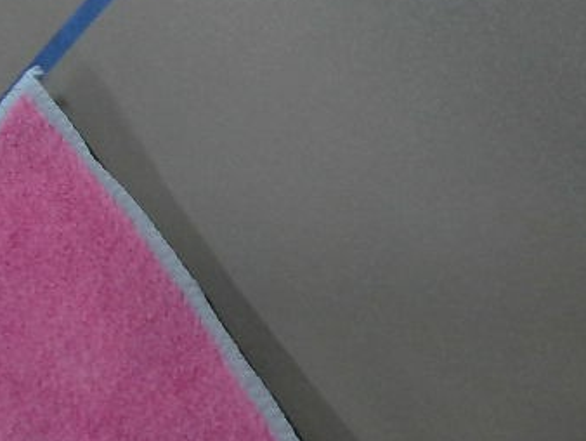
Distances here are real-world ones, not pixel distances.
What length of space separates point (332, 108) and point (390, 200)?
36 millimetres

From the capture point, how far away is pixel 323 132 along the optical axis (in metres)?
0.250

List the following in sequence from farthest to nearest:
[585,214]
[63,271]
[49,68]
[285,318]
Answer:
[49,68] > [63,271] > [285,318] > [585,214]

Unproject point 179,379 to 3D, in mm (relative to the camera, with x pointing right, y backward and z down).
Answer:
(-36, -252, 49)

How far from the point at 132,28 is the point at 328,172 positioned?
0.322ft

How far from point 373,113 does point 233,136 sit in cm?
4.8

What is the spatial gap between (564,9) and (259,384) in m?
0.139

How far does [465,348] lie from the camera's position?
8.81 inches

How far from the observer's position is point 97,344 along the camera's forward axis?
267 millimetres

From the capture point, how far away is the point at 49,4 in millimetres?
307

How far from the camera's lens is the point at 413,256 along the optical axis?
233 millimetres

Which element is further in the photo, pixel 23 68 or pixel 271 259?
pixel 23 68

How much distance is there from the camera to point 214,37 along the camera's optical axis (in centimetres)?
27.3

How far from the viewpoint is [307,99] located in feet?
0.835

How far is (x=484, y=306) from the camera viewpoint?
0.223 metres

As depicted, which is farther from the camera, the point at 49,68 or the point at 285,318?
the point at 49,68

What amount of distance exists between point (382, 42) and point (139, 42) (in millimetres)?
93

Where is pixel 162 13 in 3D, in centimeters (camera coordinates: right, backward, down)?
(-4.7, -28.3, -7.5)

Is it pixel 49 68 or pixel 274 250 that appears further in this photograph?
pixel 49 68

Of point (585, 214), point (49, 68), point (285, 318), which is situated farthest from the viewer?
point (49, 68)

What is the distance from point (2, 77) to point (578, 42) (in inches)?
8.40

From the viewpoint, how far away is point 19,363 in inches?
11.02

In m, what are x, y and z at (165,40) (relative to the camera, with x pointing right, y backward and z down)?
(-0.046, -0.281, -0.064)
